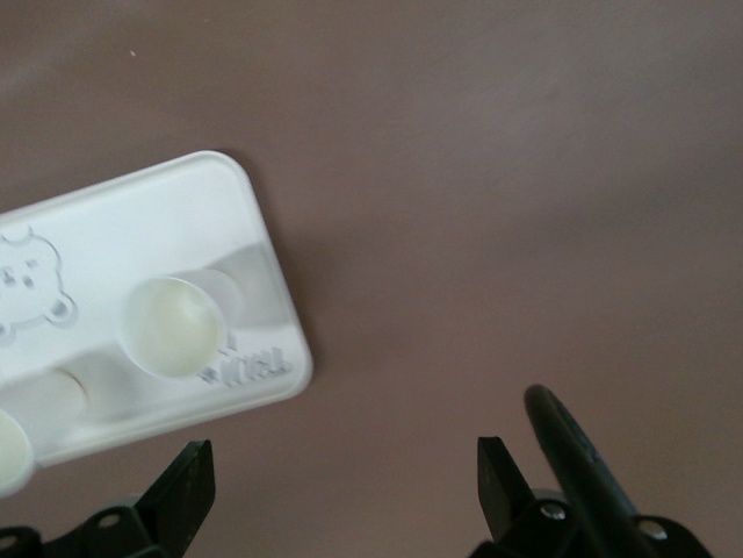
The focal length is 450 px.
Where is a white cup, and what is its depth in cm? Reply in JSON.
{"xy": [174, 316], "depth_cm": 36.8}
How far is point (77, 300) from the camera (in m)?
0.395
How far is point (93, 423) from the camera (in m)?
0.418
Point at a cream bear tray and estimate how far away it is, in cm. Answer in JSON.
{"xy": [76, 249], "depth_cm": 38.5}
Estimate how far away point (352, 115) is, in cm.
36.1
